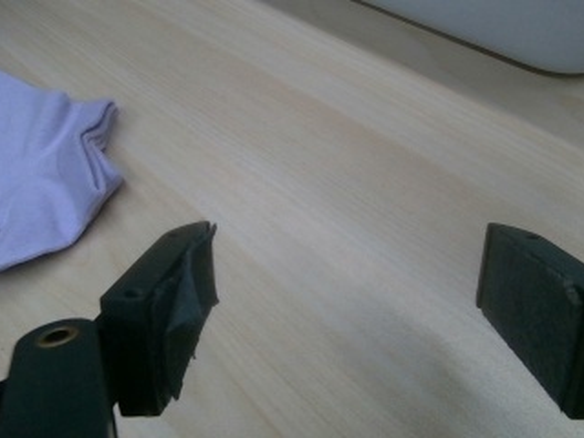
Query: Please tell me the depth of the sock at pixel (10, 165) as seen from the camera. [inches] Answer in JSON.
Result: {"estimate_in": 8.3}
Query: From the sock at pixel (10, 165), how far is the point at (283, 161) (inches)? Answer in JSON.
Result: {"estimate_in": 5.7}
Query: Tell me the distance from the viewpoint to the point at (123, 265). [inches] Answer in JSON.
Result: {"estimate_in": 6.8}
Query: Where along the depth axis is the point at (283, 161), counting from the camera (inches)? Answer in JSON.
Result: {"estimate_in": 7.3}
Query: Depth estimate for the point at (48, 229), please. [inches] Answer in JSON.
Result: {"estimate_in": 7.1}
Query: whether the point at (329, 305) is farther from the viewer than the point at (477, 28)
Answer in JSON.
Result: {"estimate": false}
